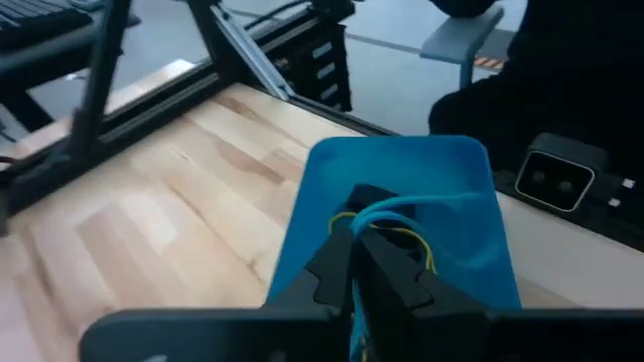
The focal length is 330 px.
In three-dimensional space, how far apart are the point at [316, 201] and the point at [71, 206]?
About 29.0 cm, straight-line.
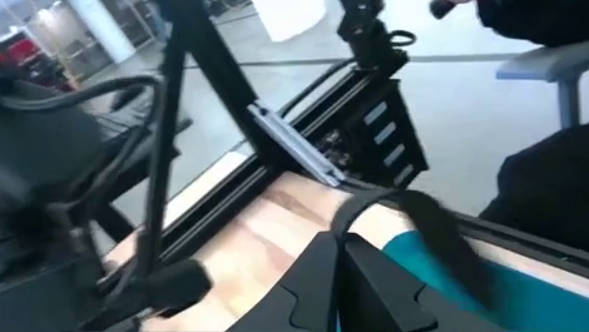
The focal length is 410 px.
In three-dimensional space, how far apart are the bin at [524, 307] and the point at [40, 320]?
About 26.1 cm, straight-line.
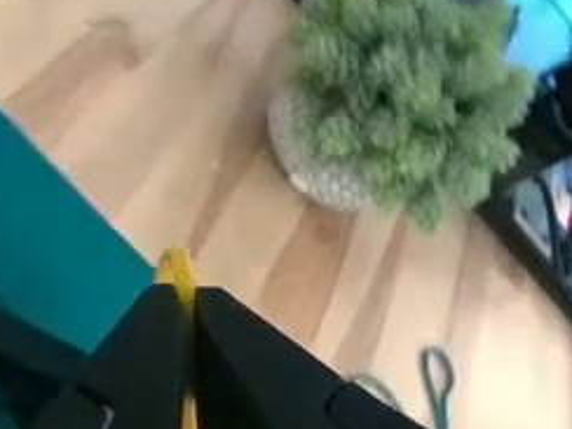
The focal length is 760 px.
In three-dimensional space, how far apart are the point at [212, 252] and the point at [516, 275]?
About 34.7 cm, straight-line.
